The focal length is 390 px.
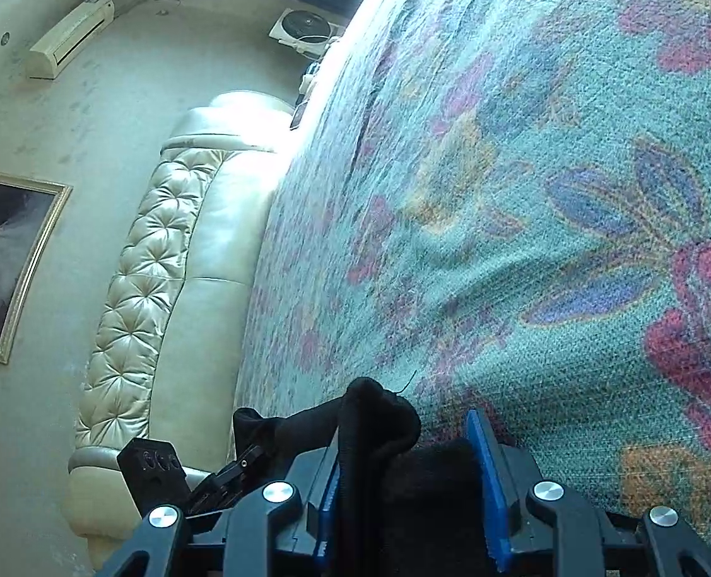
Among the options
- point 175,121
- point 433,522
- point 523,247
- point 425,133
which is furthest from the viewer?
point 175,121

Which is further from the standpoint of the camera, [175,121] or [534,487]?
[175,121]

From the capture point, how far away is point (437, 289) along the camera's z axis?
0.169m

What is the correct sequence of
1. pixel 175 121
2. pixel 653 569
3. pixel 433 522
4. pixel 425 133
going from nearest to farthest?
pixel 653 569
pixel 433 522
pixel 425 133
pixel 175 121

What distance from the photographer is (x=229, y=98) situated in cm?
169.7

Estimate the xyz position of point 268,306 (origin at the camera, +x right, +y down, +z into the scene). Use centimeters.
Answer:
(-18.6, 3.5, 81.4)

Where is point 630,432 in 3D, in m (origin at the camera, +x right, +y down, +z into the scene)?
(0.061, 0.032, 0.066)

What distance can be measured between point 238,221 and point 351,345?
1.236 metres

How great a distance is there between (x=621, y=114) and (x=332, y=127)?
61.0 centimetres

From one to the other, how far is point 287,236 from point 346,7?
2413 mm

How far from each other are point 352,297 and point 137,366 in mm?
1131

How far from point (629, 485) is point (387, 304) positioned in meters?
0.165

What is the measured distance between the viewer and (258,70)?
2203 millimetres

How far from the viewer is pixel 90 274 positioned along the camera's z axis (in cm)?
142.0

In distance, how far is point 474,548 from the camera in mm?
90

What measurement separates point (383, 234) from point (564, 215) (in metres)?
0.155

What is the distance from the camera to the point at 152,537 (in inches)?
2.34

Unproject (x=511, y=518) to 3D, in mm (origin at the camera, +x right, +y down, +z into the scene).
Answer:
(31, 47, 65)

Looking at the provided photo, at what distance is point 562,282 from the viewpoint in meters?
0.100

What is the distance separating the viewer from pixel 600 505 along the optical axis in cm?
6.7

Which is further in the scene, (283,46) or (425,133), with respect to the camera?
(283,46)

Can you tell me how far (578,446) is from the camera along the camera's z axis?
79 millimetres

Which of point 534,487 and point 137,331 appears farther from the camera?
point 137,331
